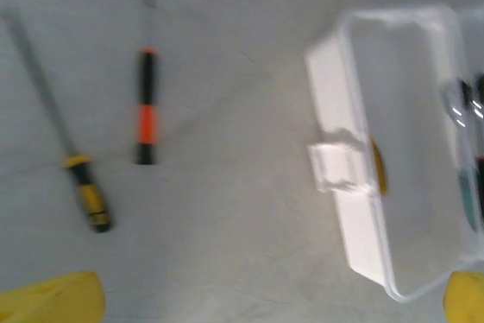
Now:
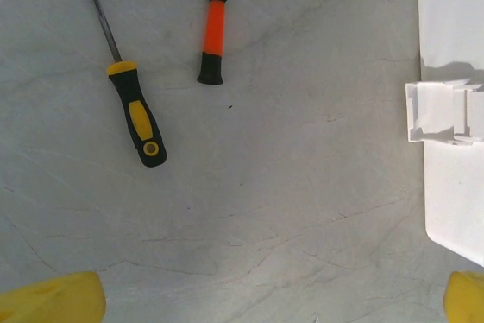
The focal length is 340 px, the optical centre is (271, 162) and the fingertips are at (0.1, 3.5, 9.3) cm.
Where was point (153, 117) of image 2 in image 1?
[103, 195]
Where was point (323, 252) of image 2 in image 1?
[257, 291]
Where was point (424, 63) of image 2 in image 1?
[322, 129]
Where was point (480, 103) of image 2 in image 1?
[355, 159]
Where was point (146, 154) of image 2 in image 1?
[98, 223]
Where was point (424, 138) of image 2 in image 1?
[331, 188]
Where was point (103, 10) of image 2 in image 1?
[60, 121]
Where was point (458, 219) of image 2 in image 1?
[365, 252]
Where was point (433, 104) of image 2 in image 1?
[330, 161]
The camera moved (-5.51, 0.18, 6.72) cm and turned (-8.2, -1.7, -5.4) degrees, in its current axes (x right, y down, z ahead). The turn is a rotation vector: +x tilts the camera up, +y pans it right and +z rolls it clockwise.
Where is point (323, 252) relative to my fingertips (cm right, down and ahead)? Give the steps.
In image 1: (257, 291)
Lens distortion: small
Without the rotation = (257, 291) rotated by (8.2, 1.7, 5.4) degrees = (258, 236)
Disparity in x = 258 - 323 = -65 px
Pixels from centre = 258 - 271 = -13 px
Depth = (focal length * move right - pixels from centre * move ahead) / disparity = (340 * (-5.51) - (-13) * 6.72) / (-65) = (-1873.4 - (-87.36)) / (-65) = -1786.04 / (-65) = 27.5 cm
Right of the camera = (x - centre x) * depth / focal length = (323 - 271) * 27.5 / 340 = 4.2 cm
Down from the camera = (y - centre y) * depth / focal length = (252 - 162) * 27.5 / 340 = 7.3 cm
From the fingertips = (right, down, depth) - fingertips = (4.2, 7.3, 27.5) - (0.1, 3.5, 9.3) = (4.1, 3.8, 18.2) cm
Between the fingers? no
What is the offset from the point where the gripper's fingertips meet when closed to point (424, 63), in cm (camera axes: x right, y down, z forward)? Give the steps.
In image 1: (322, 129)
Lens distortion: small
Without the rotation = (322, 129) rotated by (8.2, 1.7, 5.4) degrees = (339, 84)
Disparity in x = 339 - 424 = -85 px
Pixels from centre = 339 - 271 = 68 px
Depth = (focal length * move right - pixels from centre * move ahead) / disparity = (340 * (-5.51) - 68 * 6.72) / (-85) = (-1873.4 - 456.96) / (-85) = -2330.36 / (-85) = 27.4 cm
Right of the camera: about 12.5 cm
Down from the camera: about -8.1 cm
From the fingertips = (right, down, depth) - fingertips = (12.5, -8.1, 27.4) - (0.1, 3.5, 9.3) = (12.4, -11.6, 18.1) cm
Between the fingers? no
